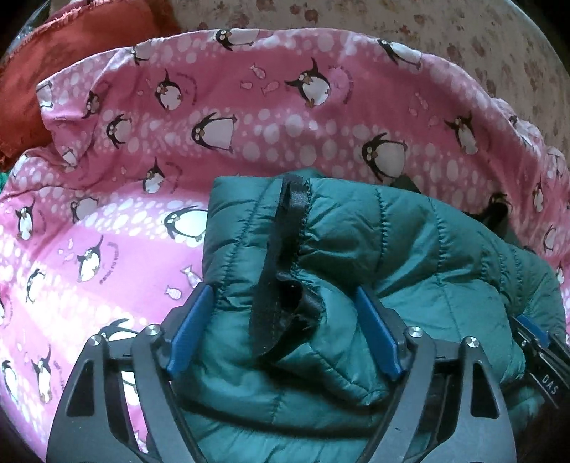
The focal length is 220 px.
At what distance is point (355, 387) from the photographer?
0.230 feet

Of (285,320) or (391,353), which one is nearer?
(391,353)

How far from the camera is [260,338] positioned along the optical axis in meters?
0.09

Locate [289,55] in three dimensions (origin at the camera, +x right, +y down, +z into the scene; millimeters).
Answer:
(8, -195, 184)

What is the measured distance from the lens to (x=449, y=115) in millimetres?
165

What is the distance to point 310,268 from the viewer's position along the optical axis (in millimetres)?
104

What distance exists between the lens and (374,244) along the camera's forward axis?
4.18 inches

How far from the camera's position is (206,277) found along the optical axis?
0.12 metres

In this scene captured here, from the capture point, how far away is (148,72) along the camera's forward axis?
0.630 ft

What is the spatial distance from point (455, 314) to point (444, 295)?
15 millimetres

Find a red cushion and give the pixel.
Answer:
[71, 53]

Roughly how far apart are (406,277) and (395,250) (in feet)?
0.06

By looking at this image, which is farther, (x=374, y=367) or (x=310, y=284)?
(x=310, y=284)

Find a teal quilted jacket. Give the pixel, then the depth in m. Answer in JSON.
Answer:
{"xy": [427, 256], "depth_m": 0.108}

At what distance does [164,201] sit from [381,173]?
0.24 metres

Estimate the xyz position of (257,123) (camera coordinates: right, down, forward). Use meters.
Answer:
(-0.027, -0.117, 0.213)

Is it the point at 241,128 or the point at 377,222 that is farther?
the point at 241,128

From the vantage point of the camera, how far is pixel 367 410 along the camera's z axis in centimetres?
6.9

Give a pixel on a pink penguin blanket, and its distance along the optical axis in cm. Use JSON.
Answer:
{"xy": [249, 124], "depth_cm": 21.4}

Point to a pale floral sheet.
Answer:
(392,28)

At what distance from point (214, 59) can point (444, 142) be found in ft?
0.90
